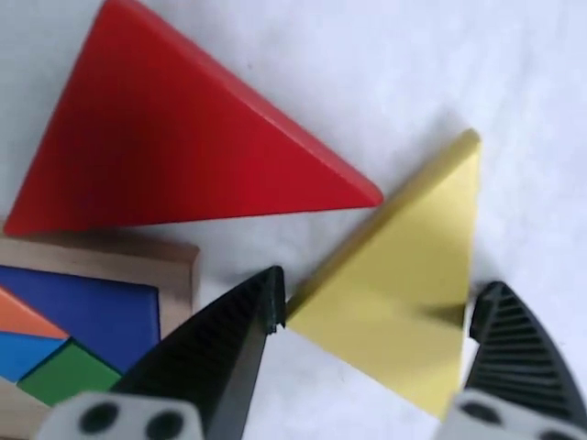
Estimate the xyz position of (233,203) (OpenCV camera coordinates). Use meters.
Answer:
(-0.017, -0.004, 0.097)

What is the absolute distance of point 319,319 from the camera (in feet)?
0.385

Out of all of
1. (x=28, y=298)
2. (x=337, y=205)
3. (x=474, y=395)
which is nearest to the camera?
(x=474, y=395)

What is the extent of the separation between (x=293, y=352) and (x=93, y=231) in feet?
0.236

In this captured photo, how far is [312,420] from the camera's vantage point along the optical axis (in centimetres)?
15.7

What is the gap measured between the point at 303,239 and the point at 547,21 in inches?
2.87

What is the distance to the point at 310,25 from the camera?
85mm

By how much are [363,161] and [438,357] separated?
6.4cm

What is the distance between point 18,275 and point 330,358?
0.095 metres

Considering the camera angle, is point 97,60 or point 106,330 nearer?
point 97,60

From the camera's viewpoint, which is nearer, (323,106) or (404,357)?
(323,106)

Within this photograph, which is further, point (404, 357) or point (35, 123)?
point (404, 357)

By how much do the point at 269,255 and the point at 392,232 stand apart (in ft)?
0.117

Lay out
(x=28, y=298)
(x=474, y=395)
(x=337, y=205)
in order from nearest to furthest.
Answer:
1. (x=474, y=395)
2. (x=337, y=205)
3. (x=28, y=298)

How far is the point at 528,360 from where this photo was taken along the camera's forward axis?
87mm

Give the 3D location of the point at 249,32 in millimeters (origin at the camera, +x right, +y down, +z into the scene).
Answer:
(-11, -39, 86)

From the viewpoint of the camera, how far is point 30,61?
0.092 m

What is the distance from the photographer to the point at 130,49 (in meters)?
0.079

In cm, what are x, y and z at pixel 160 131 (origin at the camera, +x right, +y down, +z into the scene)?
(-3.1, -1.9, 8.8)

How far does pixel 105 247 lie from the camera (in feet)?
0.355

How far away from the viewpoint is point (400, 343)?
12.1 centimetres

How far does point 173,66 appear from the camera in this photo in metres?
0.081
